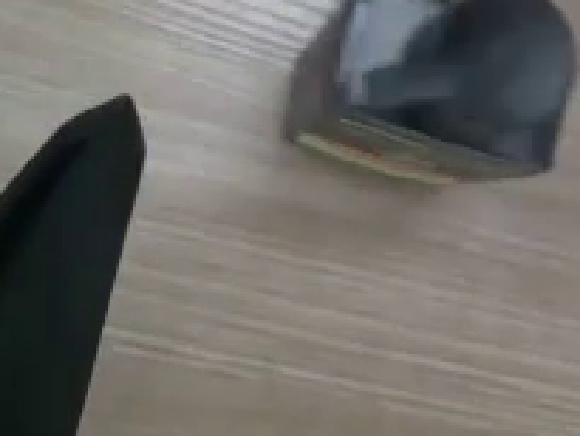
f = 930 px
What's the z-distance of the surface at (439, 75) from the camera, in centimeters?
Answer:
The depth is 22.2 centimeters.
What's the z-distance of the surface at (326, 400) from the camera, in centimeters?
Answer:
It's about 32.8 centimeters away.
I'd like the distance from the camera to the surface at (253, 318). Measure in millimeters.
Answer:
Its depth is about 326 millimeters.
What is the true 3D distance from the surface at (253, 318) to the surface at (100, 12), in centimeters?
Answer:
About 11.6 centimeters, straight-line.
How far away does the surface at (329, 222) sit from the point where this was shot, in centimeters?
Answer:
Close to 33.1 centimeters.
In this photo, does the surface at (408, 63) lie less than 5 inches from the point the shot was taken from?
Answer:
No.
